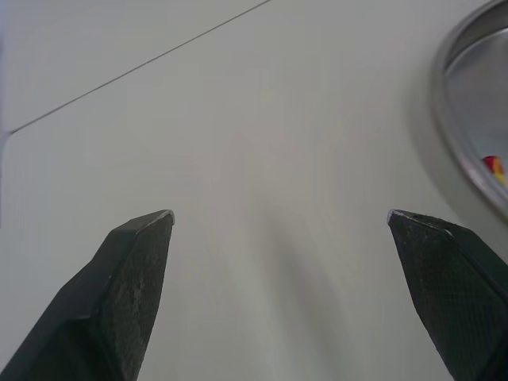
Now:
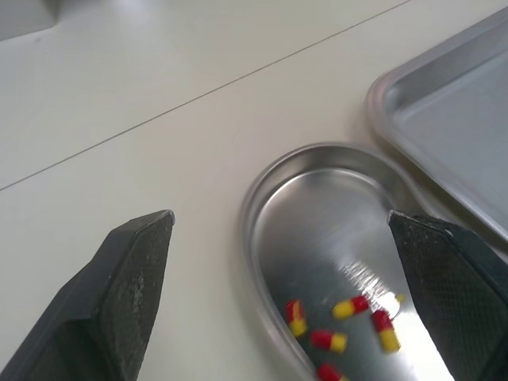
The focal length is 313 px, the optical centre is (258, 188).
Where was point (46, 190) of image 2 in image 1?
[196, 61]
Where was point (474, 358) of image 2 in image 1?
on the gripper
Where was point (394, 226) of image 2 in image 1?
on the gripper
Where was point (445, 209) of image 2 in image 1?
out of view
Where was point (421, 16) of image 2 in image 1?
out of view
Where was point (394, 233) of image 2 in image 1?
on the gripper
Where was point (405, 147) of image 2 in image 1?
out of view
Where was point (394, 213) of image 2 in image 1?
on the gripper
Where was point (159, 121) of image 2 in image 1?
out of view
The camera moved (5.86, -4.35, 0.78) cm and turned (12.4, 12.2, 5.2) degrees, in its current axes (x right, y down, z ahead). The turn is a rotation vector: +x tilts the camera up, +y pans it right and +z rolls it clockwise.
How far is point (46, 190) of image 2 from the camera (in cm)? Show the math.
Same point in image 1: (196, 61)
Lens distortion: too large to triangulate
Depth ≈ 25.1 cm
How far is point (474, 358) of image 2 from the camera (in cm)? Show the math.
Same point in image 1: it moves with the camera, so can't triangulate
Depth ≈ 6.5 cm
